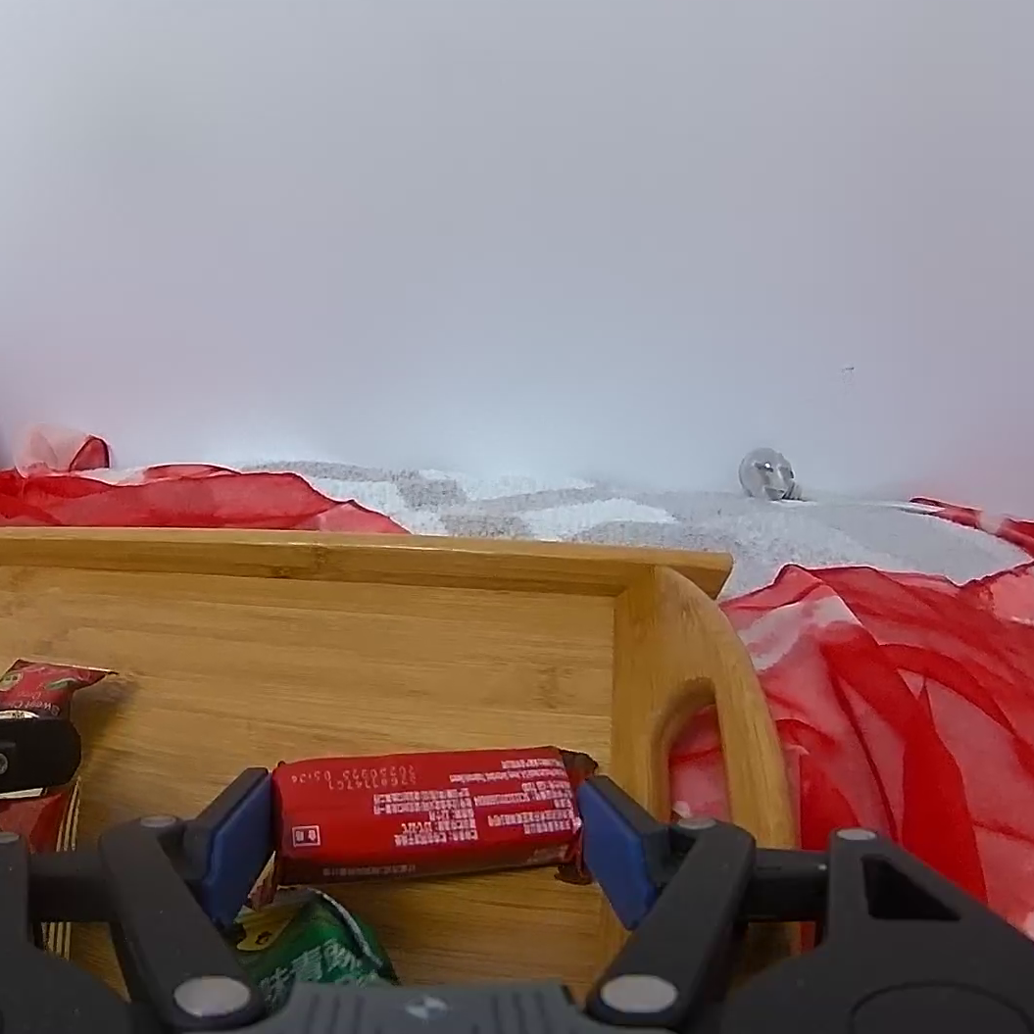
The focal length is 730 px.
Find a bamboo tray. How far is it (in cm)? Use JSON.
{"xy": [249, 646], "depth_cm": 24.9}
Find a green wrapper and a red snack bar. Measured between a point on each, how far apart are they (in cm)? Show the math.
Green wrapper: pixel (298, 938), depth ≈ 12.2 cm
Red snack bar: pixel (456, 810), depth ≈ 13.7 cm
Gap in the image plane ≈ 3.6 cm
Depth gap = 13.7 - 12.2 = 1.5 cm
Straight-line distance = √(gap in the image plane² + depth gap²) = √(3.6² + 1.5²) = 3.9 cm
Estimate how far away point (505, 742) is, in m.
0.200
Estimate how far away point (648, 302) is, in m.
0.383
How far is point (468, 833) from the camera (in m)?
0.134
